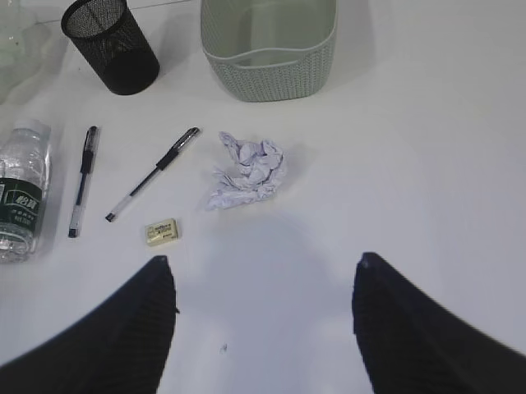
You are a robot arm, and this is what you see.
Prompt: Splitting the image down the middle and listing items per half, on which half's list, left or right, does the eraser not appear?
Response: Right.

Prompt: Which half of the photo, left or right, would you crop off to keep the eraser?
Response: Right.

